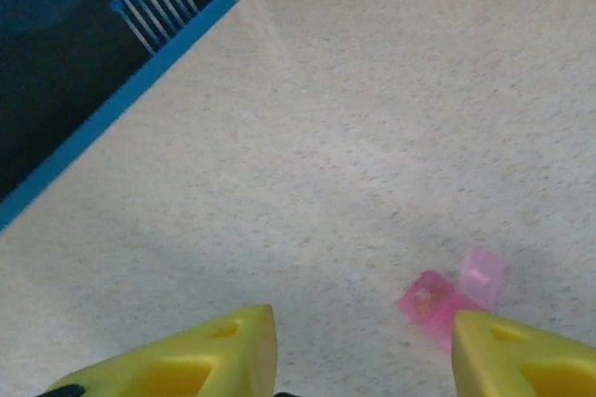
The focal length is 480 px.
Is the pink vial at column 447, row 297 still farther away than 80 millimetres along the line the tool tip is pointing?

Yes

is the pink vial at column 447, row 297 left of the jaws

No

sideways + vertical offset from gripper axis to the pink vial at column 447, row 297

Right by 61 millimetres / down by 173 millimetres

